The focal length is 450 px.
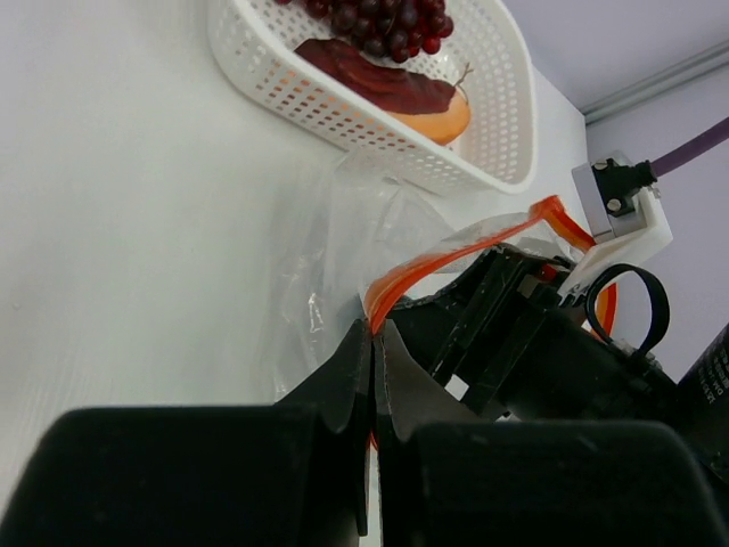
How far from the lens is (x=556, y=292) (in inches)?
7.64

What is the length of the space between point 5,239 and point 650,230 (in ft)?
1.050

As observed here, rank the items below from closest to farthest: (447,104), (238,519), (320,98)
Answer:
1. (238,519)
2. (320,98)
3. (447,104)

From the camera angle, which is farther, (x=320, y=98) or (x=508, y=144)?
(x=508, y=144)

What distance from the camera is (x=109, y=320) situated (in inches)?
10.33

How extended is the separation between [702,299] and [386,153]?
1.752ft

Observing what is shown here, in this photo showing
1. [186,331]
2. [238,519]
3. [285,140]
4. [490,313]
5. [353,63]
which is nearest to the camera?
[238,519]

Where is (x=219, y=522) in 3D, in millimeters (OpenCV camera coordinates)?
(-10, 17, 30)

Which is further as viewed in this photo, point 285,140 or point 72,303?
point 285,140

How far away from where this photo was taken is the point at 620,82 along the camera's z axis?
2.499 feet

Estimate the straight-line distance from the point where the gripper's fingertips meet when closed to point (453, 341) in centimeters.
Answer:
6.7

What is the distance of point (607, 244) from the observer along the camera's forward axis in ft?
0.641

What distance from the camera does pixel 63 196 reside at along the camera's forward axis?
25.9 cm

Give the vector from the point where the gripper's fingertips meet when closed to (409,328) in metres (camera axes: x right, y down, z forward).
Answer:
(0.019, 0.009, 0.079)

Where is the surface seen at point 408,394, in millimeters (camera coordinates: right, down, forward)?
(7, 23, 84)

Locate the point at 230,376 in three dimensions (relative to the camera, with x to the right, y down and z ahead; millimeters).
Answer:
(-95, 70, 303)

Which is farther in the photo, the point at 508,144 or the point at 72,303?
the point at 508,144

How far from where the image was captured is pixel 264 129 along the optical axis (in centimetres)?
35.7

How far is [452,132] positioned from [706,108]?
50.3 cm

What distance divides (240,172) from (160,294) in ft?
0.364

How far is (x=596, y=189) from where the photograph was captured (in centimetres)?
19.7

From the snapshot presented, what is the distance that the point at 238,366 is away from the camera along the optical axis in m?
0.308

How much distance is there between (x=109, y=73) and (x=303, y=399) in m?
0.303

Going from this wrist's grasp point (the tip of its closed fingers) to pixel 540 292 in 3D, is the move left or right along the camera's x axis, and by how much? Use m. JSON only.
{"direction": "right", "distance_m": 0.073}

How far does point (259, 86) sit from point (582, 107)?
708mm

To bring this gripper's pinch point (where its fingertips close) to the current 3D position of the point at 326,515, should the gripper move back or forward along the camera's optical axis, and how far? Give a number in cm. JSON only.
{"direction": "back", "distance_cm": 9.7}

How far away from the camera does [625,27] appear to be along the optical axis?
66.1 cm
